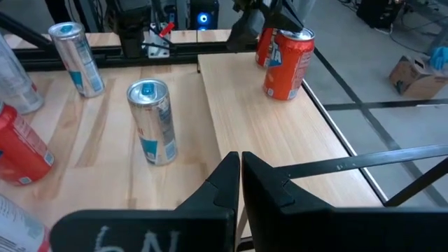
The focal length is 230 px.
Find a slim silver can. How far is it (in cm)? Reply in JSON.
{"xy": [19, 94], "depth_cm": 39.3}
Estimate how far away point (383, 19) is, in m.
2.764
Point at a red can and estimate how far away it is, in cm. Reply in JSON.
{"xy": [292, 46], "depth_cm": 35.0}
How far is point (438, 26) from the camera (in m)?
2.718
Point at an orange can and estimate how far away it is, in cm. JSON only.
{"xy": [263, 52], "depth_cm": 47.2}
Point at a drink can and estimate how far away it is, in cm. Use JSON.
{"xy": [148, 94], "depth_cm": 28.4}
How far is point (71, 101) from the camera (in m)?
0.456
